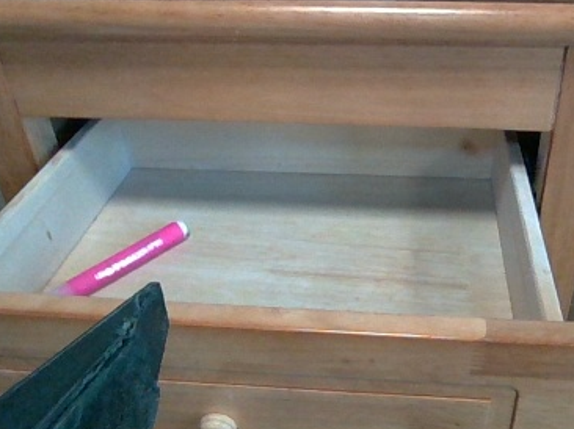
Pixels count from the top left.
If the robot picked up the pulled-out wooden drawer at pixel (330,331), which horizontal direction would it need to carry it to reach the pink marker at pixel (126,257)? left
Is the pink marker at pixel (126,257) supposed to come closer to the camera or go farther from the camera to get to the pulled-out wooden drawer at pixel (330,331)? closer
